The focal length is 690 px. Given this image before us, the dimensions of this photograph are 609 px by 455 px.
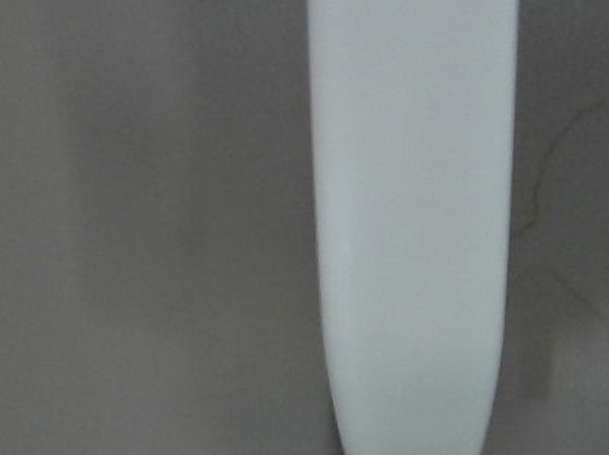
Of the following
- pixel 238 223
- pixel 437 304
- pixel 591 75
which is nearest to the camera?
pixel 437 304

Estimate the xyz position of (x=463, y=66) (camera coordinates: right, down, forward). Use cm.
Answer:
(3.2, -3.2, 13.6)

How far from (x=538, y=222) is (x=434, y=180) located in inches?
2.37

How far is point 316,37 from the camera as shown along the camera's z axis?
5.67 inches

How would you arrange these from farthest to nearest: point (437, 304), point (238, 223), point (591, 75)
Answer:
point (238, 223) > point (591, 75) > point (437, 304)

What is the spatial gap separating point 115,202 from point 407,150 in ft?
0.32

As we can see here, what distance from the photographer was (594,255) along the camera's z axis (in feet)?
0.61

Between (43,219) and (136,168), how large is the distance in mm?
33

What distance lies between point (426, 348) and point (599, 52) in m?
0.09

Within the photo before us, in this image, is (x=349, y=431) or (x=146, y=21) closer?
(x=349, y=431)

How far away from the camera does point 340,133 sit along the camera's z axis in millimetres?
142

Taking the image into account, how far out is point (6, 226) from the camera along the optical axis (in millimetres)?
207

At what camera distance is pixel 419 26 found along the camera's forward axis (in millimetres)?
134

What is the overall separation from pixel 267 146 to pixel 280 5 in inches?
1.48

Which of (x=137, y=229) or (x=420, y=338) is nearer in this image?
(x=420, y=338)

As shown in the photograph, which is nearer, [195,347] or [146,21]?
[146,21]

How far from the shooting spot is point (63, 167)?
201 mm

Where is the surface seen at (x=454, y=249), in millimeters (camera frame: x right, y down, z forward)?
(31, 4, 141)

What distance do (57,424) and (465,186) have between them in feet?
0.51

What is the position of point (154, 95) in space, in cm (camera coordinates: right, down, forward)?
(-4.1, -3.6, 19.2)

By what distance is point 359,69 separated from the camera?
0.14 m

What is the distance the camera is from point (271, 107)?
188 millimetres

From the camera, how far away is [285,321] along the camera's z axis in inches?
7.97
